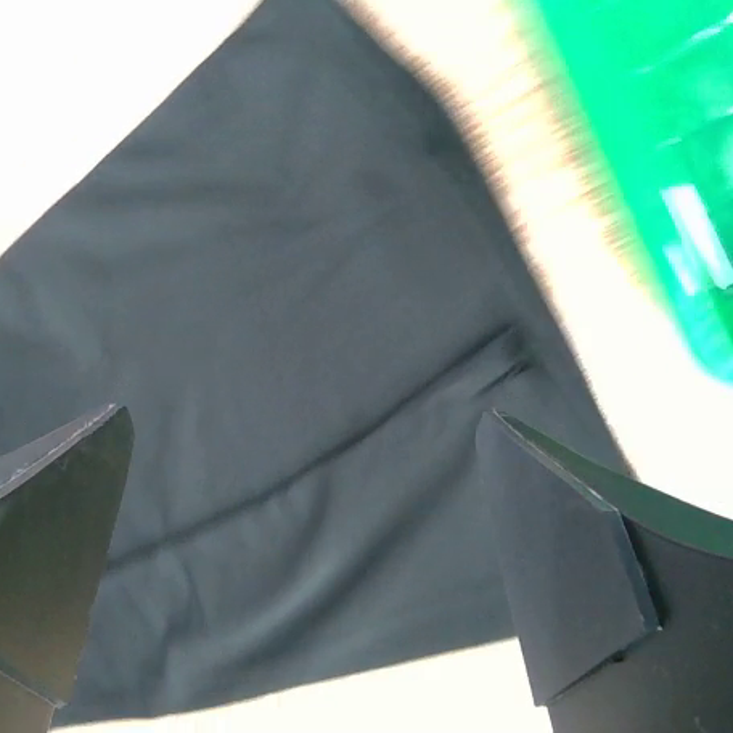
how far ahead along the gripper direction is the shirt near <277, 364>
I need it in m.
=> 0.118
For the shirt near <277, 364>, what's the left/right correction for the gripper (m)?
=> 0.015 to the left
